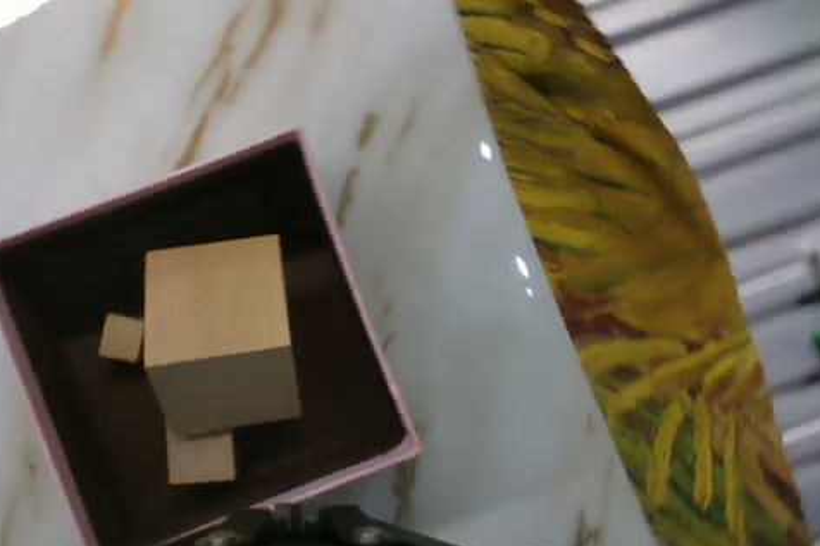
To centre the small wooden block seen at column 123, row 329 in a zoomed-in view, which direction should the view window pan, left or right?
Left
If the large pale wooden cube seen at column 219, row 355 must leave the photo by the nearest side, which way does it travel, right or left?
Left
